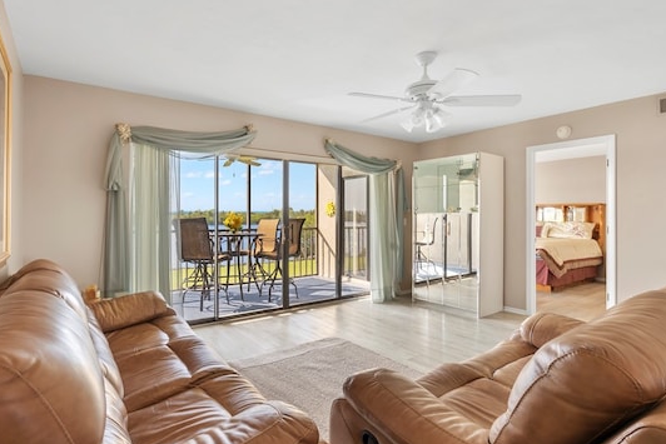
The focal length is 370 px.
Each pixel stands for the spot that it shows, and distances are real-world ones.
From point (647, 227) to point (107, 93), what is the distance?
17.7ft

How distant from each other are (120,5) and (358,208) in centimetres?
433

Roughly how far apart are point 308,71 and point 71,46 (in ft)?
5.68

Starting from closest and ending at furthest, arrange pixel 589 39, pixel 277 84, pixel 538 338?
1. pixel 538 338
2. pixel 589 39
3. pixel 277 84

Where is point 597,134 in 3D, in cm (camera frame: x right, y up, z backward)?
(283, 94, -418)

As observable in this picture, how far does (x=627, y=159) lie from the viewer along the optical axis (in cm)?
398

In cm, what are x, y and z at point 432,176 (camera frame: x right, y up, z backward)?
(138, 63, -532)

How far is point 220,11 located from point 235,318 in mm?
3208

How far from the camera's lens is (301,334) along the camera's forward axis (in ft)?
12.5

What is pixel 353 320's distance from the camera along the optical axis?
4344 millimetres

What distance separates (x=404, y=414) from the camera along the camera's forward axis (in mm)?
1117

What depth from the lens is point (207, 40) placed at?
2.52m

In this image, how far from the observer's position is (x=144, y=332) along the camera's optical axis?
2231 mm

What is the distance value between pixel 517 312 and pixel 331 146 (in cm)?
316

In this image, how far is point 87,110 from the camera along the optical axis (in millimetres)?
3291

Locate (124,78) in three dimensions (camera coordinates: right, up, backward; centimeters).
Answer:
(-182, 125, -316)

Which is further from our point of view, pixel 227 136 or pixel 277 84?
pixel 227 136

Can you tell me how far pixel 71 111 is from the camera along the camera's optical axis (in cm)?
322

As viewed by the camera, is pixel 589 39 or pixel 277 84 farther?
pixel 277 84

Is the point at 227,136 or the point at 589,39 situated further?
the point at 227,136

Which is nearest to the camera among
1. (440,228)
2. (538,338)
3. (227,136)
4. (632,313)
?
(632,313)

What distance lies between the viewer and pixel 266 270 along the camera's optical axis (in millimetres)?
5607

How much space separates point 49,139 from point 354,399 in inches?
134
